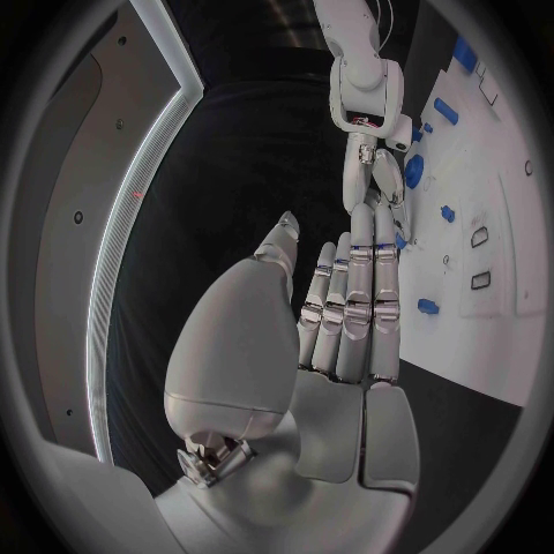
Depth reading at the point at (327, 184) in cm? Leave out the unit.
60.2
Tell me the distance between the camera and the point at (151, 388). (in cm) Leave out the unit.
55.0
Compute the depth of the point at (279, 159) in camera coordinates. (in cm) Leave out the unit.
61.5
